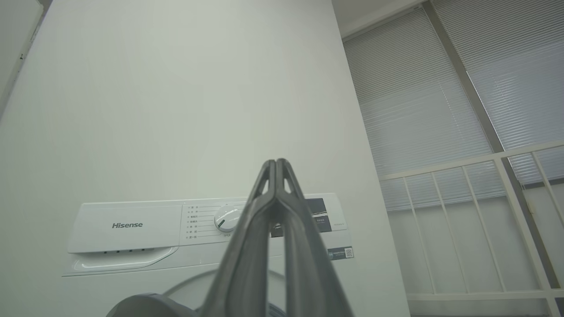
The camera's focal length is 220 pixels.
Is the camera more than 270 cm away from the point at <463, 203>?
no
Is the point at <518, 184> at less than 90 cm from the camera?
no
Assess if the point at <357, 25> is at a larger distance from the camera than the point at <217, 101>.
yes
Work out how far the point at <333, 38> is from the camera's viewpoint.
Roughly 174 cm from the viewpoint.
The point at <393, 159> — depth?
That's 169 cm.
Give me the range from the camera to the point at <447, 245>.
Estimated at 163 cm.
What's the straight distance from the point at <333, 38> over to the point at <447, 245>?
Just about 186 cm.
